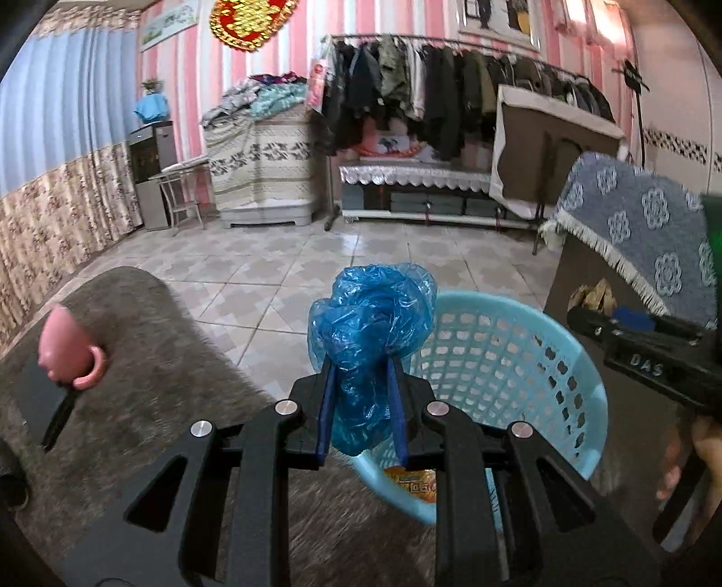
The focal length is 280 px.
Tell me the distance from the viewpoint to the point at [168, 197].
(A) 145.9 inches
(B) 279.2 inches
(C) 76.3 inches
(C)
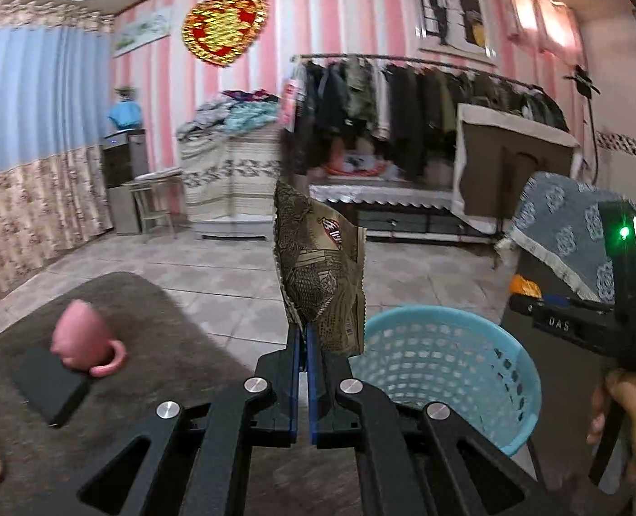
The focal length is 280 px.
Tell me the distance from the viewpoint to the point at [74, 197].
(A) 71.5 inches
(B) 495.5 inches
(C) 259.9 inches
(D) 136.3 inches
(A)
